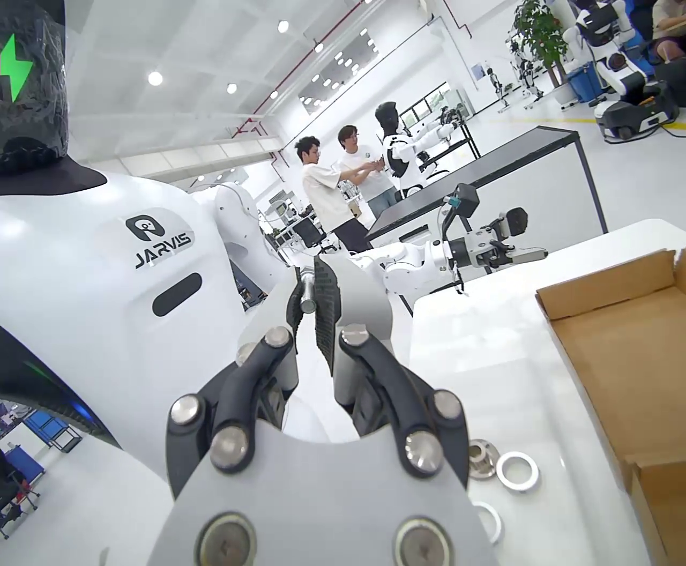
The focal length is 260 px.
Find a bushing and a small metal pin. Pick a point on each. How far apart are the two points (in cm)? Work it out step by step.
Bushing: pixel (478, 464), depth ≈ 33.5 cm
Small metal pin: pixel (307, 291), depth ≈ 12.1 cm
Difference in the image plane ≈ 33.4 cm
Depth difference = 33.5 - 12.1 = 21.4 cm
Straight-line distance = √(difference in the image plane² + depth difference²) = √(33.4² + 21.4²) = 39.7 cm
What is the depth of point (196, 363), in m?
0.302
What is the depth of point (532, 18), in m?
3.324
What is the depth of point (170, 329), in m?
0.276
